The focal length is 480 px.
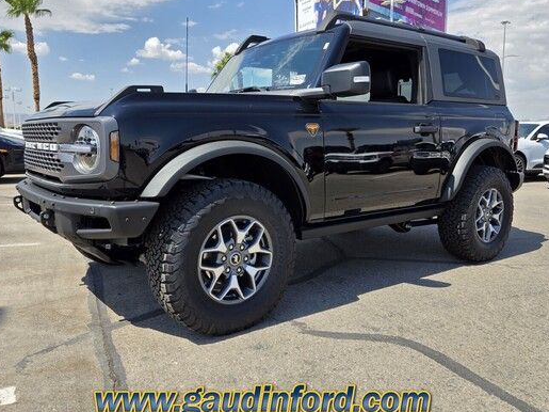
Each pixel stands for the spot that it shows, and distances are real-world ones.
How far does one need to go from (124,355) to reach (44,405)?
19.9 inches

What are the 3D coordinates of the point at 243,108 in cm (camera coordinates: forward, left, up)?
(287, 19, 58)

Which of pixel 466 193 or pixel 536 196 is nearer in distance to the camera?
pixel 466 193

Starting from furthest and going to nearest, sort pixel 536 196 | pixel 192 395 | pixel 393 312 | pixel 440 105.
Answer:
pixel 536 196 > pixel 440 105 > pixel 393 312 > pixel 192 395

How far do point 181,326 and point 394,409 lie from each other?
1.30 metres

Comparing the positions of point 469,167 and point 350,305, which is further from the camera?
point 469,167

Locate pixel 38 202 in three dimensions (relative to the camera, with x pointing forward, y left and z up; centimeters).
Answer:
(281, 138, 2)

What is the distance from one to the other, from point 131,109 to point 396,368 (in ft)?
6.23

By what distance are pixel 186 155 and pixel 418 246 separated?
325cm

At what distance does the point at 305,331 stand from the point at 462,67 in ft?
9.67

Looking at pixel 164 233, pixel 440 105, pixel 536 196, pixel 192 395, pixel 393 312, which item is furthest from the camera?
pixel 536 196

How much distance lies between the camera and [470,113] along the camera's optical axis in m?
4.31

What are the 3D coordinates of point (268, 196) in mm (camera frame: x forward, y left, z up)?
(2920, 39, 56)

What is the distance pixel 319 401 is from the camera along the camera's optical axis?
219cm

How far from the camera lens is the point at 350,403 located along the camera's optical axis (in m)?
2.18

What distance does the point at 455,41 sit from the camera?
444 centimetres

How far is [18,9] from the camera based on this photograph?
2871 cm

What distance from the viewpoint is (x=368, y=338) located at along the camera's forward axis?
2815 millimetres

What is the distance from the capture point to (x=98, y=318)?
303cm

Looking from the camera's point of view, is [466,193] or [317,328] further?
[466,193]

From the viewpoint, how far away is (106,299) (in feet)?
11.0

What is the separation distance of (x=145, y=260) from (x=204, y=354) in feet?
2.07

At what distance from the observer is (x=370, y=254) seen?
471 centimetres
